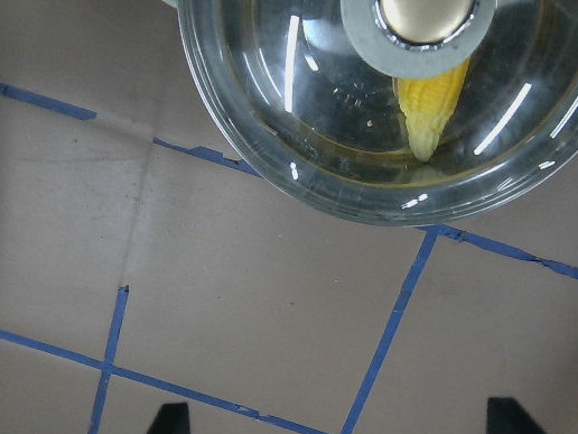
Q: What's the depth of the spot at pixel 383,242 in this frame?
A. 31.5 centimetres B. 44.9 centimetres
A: B
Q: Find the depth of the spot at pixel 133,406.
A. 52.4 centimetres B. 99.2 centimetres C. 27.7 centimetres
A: A
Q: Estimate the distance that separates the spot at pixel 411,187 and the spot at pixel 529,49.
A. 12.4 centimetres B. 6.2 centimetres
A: A
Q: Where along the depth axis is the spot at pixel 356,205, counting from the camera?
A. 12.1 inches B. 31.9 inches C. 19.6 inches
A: A
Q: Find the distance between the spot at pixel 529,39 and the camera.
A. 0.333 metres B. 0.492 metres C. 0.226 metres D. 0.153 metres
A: A
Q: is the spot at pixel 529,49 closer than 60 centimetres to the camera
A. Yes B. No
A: A
